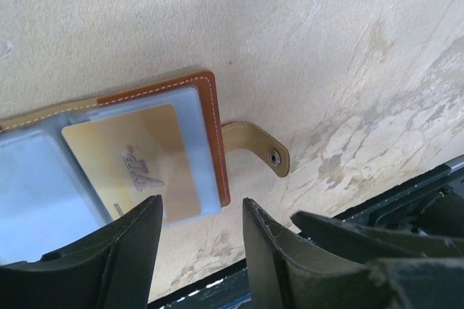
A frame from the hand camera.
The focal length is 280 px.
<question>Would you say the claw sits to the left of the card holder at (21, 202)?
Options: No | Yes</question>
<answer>No</answer>
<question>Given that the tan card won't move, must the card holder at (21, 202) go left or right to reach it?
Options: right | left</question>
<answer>right</answer>
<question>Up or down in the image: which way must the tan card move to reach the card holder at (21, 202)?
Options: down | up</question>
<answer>down</answer>
